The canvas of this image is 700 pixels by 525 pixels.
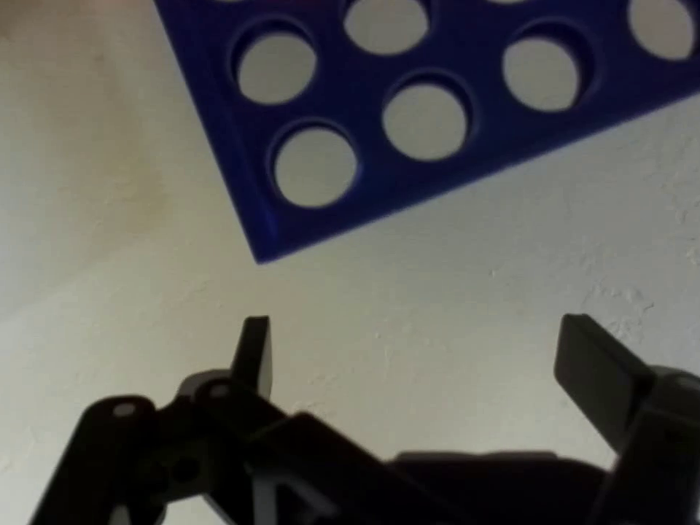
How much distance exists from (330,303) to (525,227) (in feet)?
0.427

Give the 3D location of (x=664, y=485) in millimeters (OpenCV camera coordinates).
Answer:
(46, 33, 82)

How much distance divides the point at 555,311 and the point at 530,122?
0.691ft

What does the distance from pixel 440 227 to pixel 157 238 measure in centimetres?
18.0

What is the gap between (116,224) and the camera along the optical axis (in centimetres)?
33.6

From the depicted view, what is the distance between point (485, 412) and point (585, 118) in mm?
226

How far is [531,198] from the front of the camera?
34.1cm

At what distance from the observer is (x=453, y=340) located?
1.114 feet

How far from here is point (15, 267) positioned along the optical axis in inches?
13.16

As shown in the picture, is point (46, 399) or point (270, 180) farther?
point (46, 399)

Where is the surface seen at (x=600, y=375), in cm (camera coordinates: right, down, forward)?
(6.3, 2.9, 13.9)

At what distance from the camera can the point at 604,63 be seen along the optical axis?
0.527 feet

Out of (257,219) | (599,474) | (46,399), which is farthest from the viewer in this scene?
(46,399)

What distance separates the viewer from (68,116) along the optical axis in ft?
1.099

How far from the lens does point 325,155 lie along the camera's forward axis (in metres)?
0.338

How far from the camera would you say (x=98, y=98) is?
33.5cm

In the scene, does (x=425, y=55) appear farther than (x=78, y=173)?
No

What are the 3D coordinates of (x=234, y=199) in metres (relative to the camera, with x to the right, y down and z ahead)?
(-0.033, -0.018, 0.152)

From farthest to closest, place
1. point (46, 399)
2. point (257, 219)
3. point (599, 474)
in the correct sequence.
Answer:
1. point (46, 399)
2. point (257, 219)
3. point (599, 474)

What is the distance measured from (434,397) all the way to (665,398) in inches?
9.21

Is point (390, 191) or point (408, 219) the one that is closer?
point (390, 191)

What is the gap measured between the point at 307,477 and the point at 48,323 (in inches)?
12.41

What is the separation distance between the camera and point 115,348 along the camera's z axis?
33.6cm
